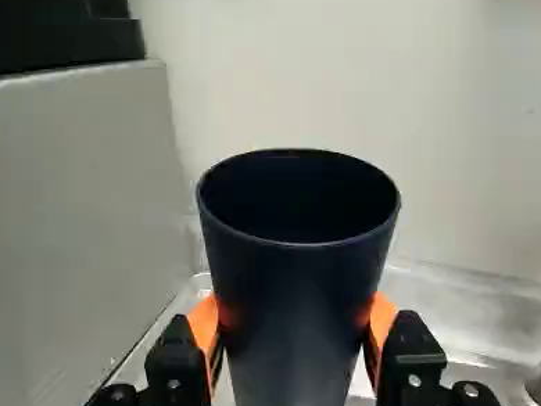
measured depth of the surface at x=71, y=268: 290 mm
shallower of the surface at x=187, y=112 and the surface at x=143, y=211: the surface at x=143, y=211
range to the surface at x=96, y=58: 304 mm
